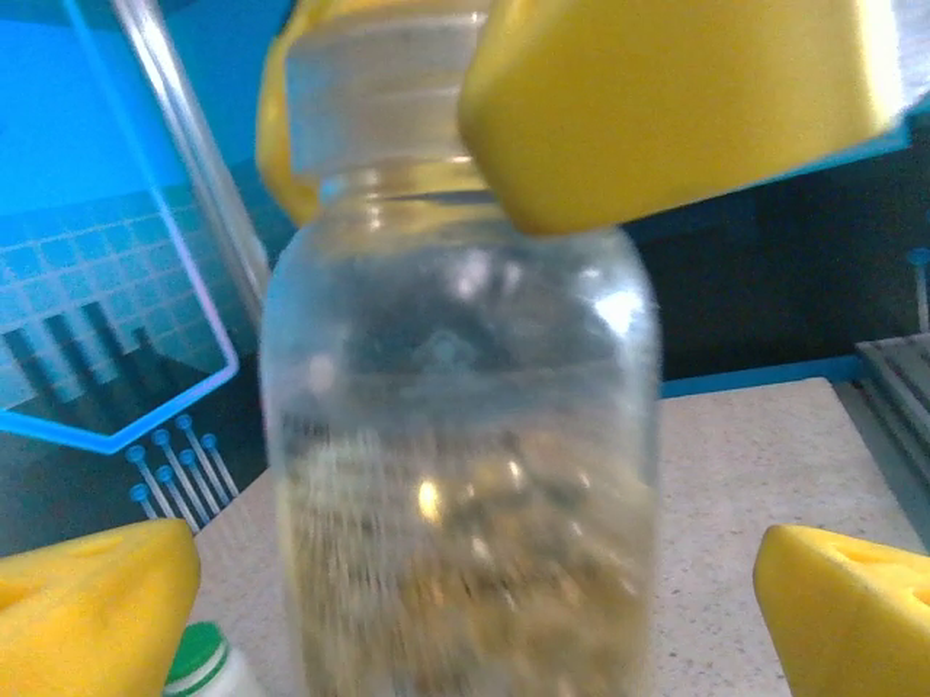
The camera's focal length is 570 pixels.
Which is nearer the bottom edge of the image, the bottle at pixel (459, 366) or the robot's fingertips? the robot's fingertips
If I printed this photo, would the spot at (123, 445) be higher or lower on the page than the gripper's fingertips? higher
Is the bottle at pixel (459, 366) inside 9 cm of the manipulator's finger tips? yes
